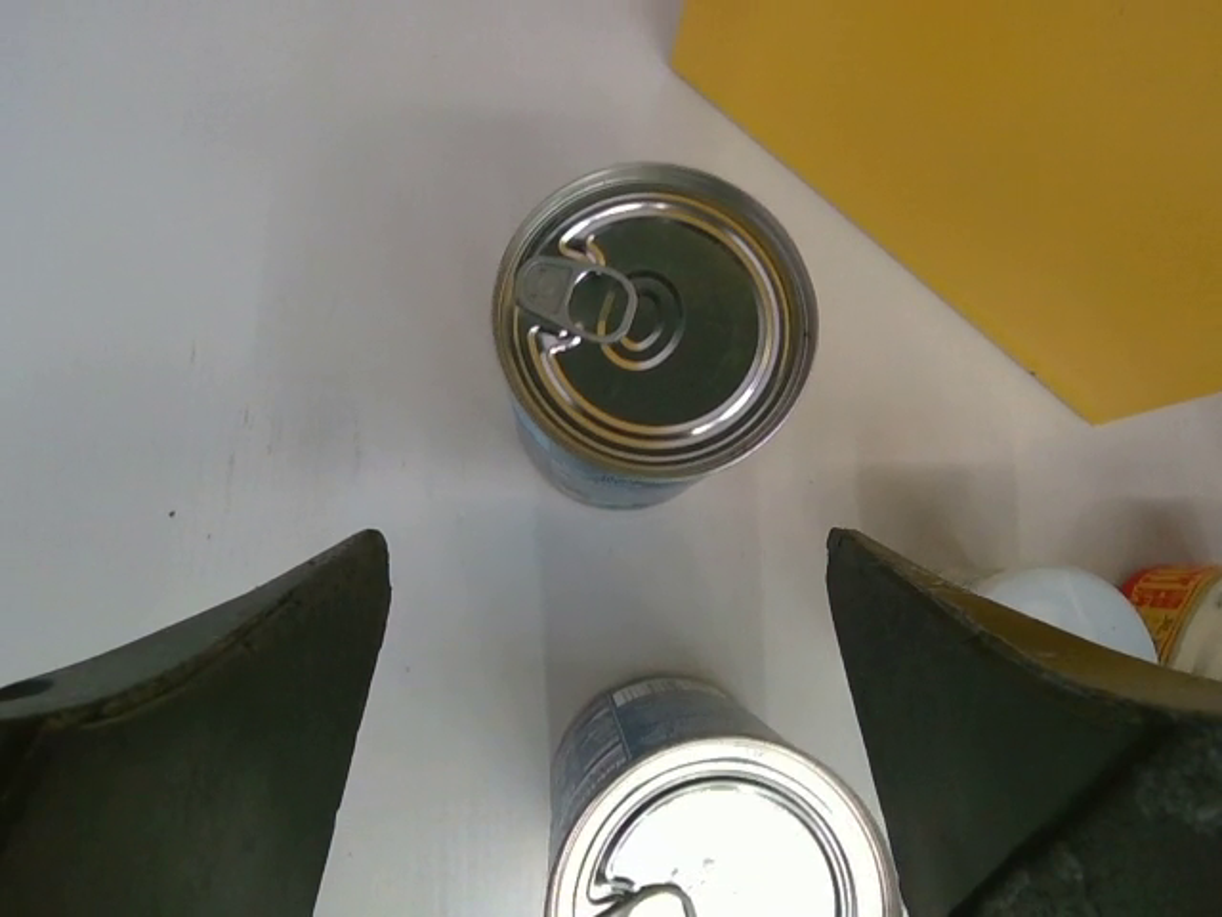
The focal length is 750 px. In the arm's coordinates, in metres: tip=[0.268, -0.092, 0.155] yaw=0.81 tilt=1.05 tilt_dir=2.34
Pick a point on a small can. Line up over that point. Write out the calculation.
Small can: at (1177, 597)
Where the gripper would land: (583, 570)
Error right in the picture ~ 0.220 m
Error up in the picture ~ -0.012 m
Picture right, in the arm's axes = (cos(yaw), sin(yaw)) = (cos(0.81), sin(0.81)) = (0.689, 0.724)
Picture up, in the arm's axes = (-sin(yaw), cos(yaw)) = (-0.724, 0.689)
Move = error right * picture right + error up * picture up = 0.220 * (0.689, 0.724) + (-0.012) * (-0.724, 0.689) = (0.160, 0.151) m
Goal = tip + move = (0.268, -0.092) + (0.160, 0.151) = (0.428, 0.059) m
Length of the move = sqrt(0.160**2 + 0.151**2) = 0.220 m
Lined up already (within 0.02 m)? 0.220 >= 0.02, so no
